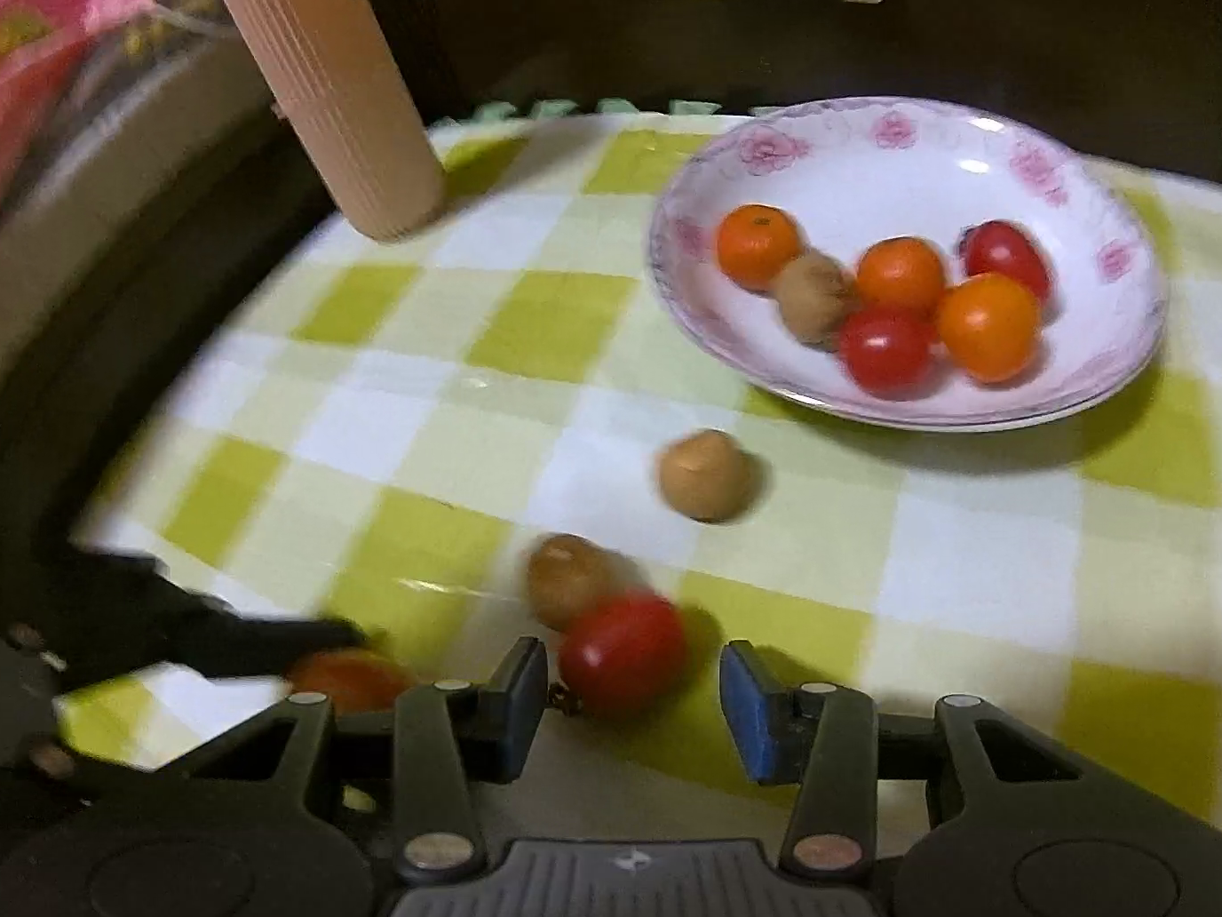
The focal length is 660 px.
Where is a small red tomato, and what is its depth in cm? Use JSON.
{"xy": [623, 652], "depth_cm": 13.6}
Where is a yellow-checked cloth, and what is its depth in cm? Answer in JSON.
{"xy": [1126, 572], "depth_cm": 15.0}
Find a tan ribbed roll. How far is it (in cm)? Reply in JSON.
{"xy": [392, 167], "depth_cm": 27.6}
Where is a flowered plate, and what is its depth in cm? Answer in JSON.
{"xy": [865, 171], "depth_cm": 24.2}
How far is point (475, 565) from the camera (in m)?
0.201
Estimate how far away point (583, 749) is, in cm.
16.5
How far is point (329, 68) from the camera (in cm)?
22.0
